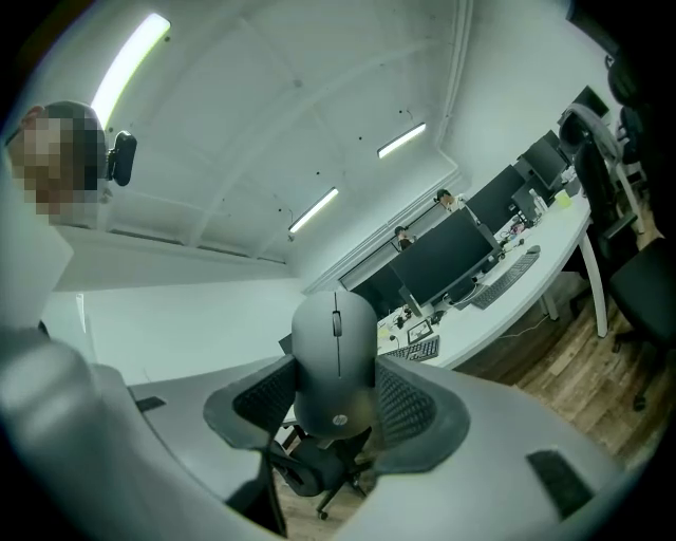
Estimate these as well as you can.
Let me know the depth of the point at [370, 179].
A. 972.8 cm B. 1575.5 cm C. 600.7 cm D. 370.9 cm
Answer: D.
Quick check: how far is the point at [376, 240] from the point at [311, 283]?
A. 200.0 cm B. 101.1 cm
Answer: A.
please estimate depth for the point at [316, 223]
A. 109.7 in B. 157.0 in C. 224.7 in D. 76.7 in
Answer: B.
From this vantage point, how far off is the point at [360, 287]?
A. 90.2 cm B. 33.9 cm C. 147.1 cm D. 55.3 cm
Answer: C.
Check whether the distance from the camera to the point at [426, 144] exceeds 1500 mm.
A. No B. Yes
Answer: B.
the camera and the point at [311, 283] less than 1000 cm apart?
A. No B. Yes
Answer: B.
